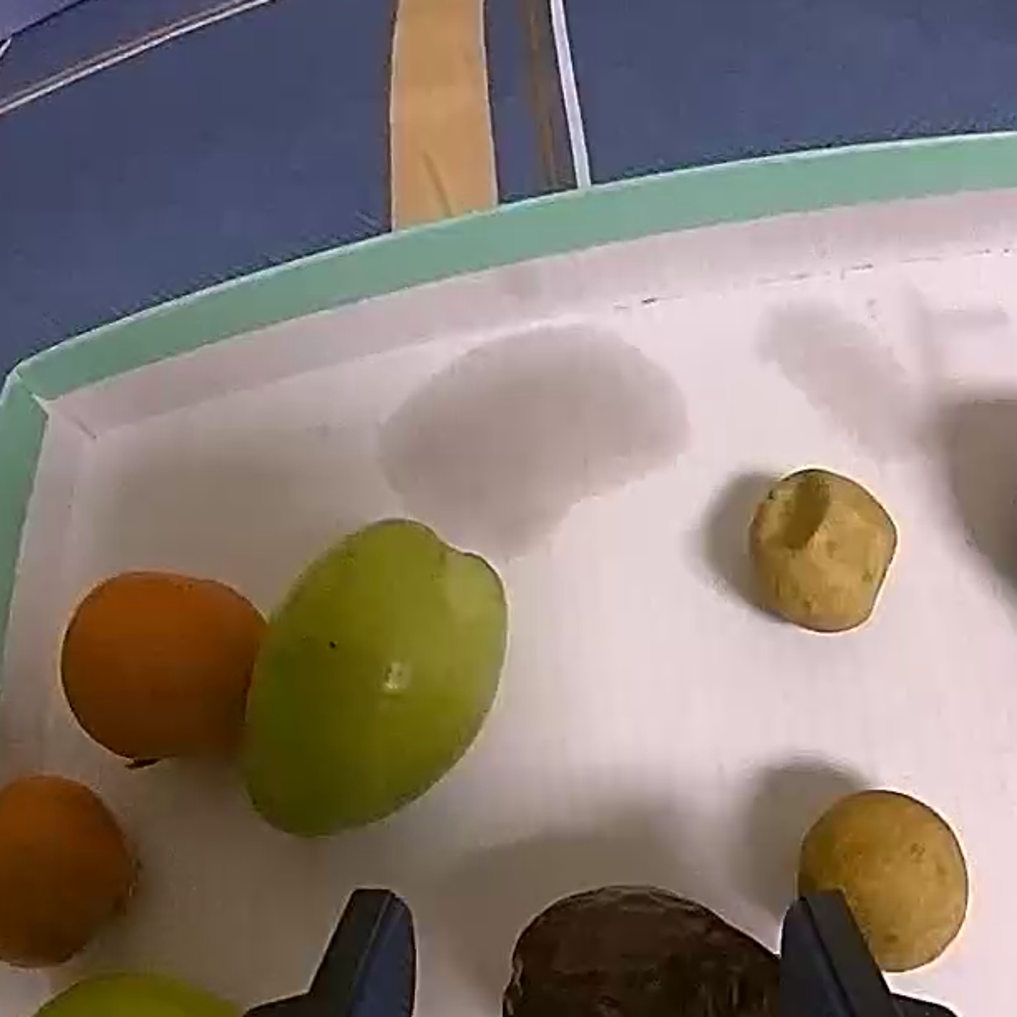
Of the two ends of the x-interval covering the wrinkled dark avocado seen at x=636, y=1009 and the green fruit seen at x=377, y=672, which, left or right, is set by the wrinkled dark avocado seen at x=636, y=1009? right
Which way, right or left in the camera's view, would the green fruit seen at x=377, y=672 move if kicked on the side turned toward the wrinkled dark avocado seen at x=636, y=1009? left
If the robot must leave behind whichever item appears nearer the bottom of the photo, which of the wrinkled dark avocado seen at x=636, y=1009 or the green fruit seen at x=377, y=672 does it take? the green fruit
